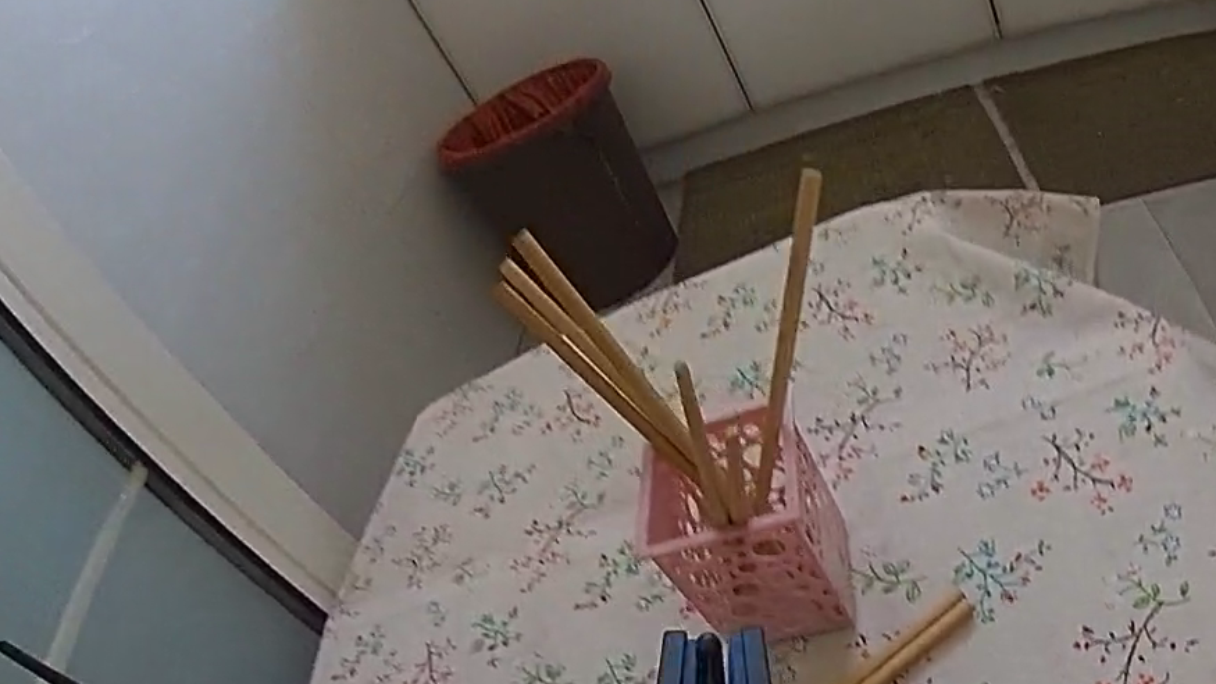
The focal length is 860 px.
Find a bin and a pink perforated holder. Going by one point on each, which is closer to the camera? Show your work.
Bin: pixel (546, 161), depth ≈ 102.9 cm
Pink perforated holder: pixel (778, 576), depth ≈ 39.3 cm
Depths: 39.3 < 102.9
Answer: pink perforated holder
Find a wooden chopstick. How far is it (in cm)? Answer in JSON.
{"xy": [809, 181], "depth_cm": 34.5}
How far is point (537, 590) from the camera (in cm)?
53.0
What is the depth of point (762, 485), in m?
0.401
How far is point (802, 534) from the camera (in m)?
0.368
